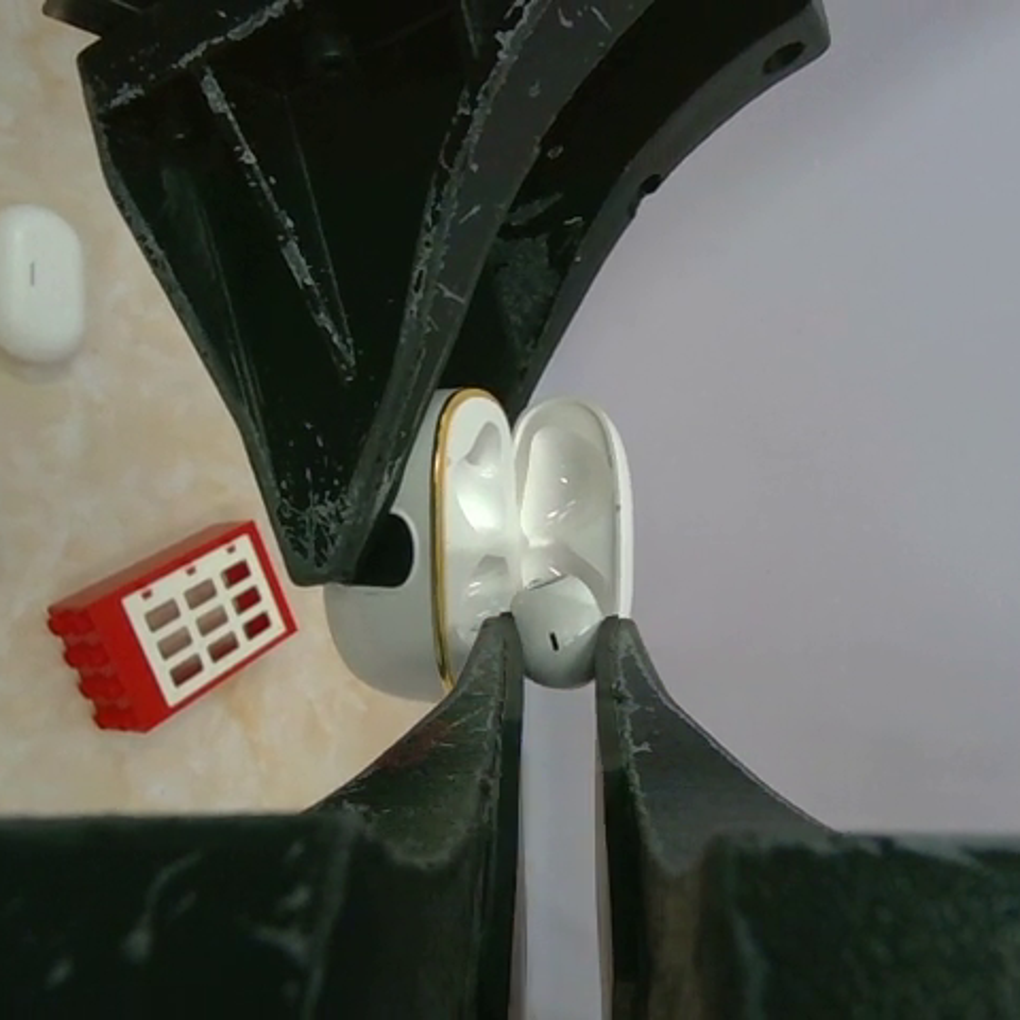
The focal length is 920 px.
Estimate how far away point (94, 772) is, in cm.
41.6
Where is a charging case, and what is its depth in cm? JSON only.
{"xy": [515, 489], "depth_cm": 16.2}
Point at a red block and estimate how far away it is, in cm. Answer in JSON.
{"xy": [183, 617], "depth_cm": 42.3}
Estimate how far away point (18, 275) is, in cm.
38.2
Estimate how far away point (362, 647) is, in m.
0.158
